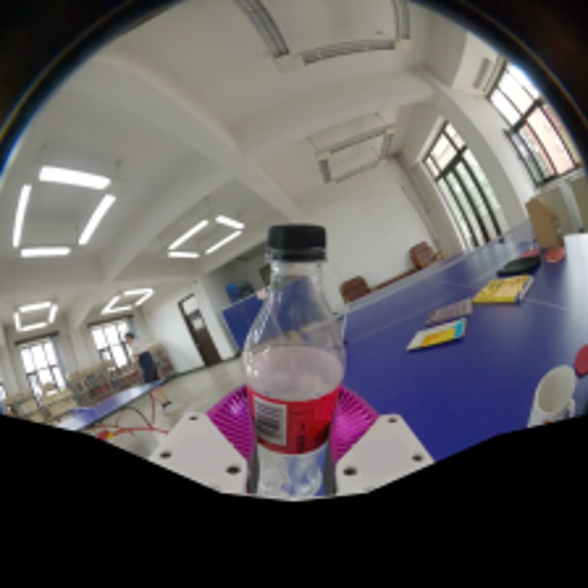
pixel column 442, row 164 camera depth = 4.00 m.
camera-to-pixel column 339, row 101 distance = 2.26 m.
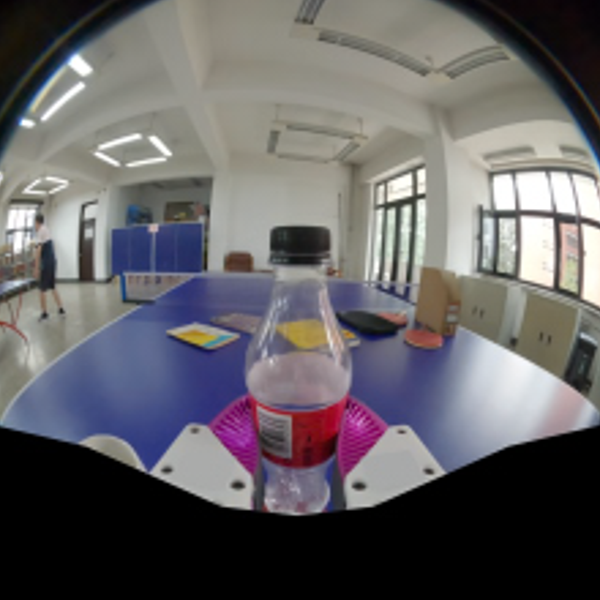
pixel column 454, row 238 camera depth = 2.69 m.
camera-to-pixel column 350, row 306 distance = 1.21 m.
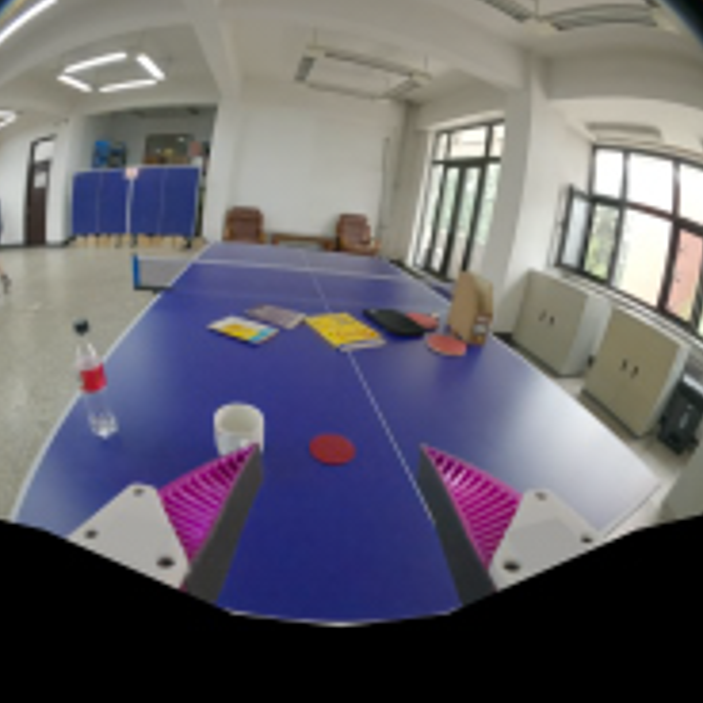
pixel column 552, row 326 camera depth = 3.07 m.
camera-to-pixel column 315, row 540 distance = 0.46 m.
